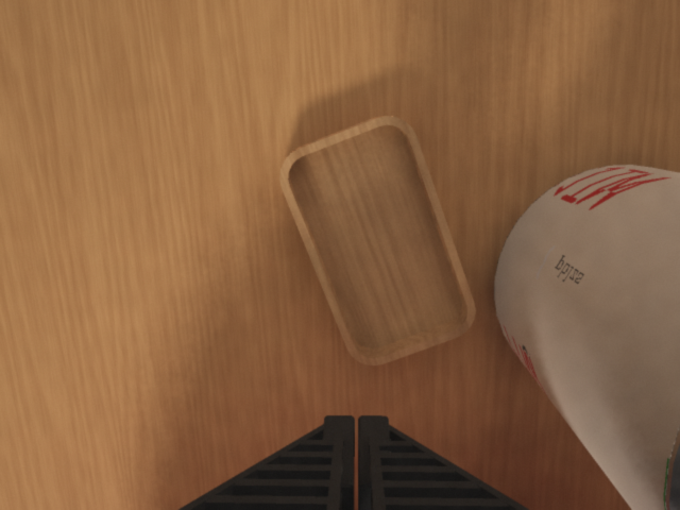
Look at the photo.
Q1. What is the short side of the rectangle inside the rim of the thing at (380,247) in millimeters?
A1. 37

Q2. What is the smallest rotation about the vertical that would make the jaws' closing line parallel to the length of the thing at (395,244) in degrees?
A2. 69

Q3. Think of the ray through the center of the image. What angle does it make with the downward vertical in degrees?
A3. 14

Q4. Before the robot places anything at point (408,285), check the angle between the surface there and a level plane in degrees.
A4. 0

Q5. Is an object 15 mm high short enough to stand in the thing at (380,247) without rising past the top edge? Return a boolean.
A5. False

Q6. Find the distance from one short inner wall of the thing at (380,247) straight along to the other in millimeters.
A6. 66

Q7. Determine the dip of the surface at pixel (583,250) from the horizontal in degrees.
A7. 90

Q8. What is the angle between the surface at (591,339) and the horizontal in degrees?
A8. 90

